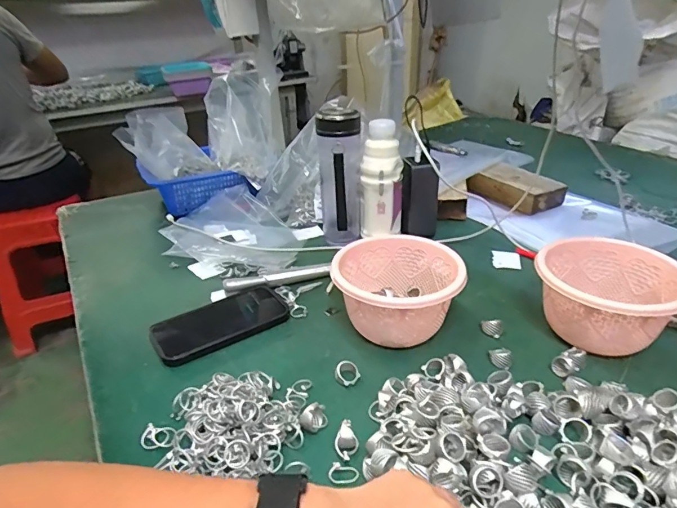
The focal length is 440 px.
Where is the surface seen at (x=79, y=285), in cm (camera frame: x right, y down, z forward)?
(-40.1, 4.8, 68.5)

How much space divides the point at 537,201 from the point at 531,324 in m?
0.334

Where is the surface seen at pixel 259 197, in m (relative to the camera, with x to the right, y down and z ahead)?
(-0.153, -0.109, 0.857)

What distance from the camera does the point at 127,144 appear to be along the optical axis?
786 mm

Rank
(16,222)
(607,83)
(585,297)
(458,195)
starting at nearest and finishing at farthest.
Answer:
(585,297) → (458,195) → (16,222) → (607,83)

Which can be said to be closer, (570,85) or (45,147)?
(45,147)

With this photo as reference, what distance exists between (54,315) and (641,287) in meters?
1.783

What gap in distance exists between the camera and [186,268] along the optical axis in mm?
690

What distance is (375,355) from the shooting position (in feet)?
1.668

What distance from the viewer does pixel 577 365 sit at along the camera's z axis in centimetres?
45.6

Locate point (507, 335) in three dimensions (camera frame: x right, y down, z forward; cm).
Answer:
(20.2, 9.7, 53.0)

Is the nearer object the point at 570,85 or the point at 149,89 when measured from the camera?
the point at 570,85

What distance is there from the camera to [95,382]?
1.555 ft

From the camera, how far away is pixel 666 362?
48.5 centimetres

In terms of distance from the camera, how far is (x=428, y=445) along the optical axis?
0.358 m

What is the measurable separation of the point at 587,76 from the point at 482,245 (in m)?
1.569

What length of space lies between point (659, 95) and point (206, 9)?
71.84 inches

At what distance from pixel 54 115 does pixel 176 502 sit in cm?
194.5

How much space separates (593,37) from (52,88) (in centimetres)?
219.4

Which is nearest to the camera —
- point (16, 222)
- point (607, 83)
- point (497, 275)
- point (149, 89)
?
point (497, 275)

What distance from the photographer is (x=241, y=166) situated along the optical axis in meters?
0.858

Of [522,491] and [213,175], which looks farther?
[213,175]

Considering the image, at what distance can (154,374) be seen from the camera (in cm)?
48.5
